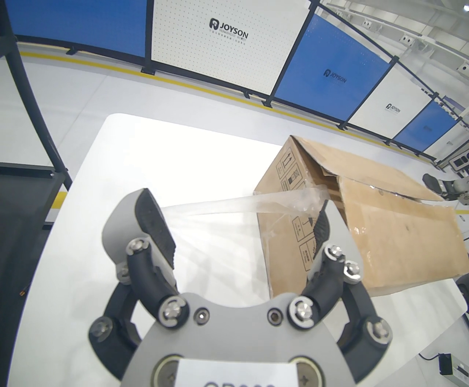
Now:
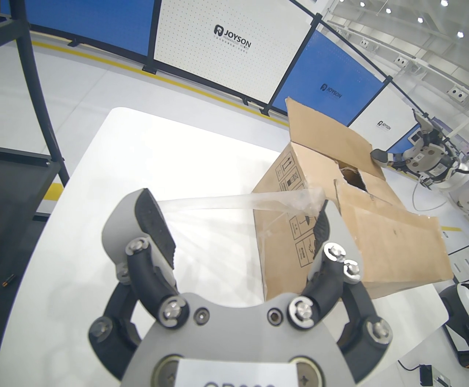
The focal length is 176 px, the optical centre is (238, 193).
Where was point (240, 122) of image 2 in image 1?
[242, 116]
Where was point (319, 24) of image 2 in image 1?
[318, 7]
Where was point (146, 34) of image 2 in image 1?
[142, 35]
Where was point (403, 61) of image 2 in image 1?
[409, 40]
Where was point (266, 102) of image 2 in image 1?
[268, 93]
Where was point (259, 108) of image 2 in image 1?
[261, 100]
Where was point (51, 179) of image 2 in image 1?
[57, 189]
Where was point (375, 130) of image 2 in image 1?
[384, 114]
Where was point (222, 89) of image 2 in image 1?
[222, 84]
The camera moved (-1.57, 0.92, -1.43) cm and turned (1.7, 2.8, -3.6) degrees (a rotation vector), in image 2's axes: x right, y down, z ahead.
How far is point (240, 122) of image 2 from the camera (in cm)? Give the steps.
In image 1: (242, 116)
Lens distortion: small
Corrected for the turn = (242, 116) rotated by (-1.7, -2.8, 3.6) degrees = (238, 122)
Shift in x = 238 - 240 = -2 px, too small to triangulate
Depth: about 201.9 cm
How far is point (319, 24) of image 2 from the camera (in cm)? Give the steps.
In image 1: (318, 7)
Lens distortion: too large to triangulate
Depth: about 169.8 cm
